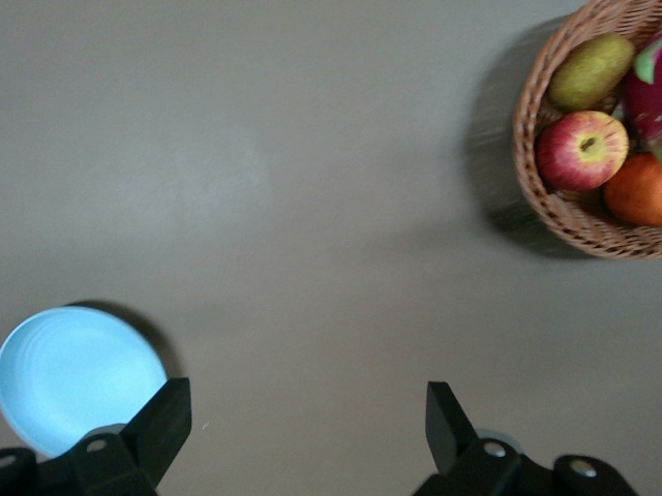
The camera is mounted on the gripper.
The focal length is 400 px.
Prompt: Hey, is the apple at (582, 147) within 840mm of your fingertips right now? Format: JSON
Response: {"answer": true}

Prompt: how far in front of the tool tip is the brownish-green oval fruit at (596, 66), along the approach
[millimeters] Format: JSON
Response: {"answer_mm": 191}

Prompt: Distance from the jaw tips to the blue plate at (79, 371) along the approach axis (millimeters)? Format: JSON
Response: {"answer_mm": 300}

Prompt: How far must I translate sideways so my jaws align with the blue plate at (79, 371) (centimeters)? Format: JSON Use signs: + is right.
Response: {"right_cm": -29.4}

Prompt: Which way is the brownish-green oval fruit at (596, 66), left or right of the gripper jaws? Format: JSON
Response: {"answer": "right"}

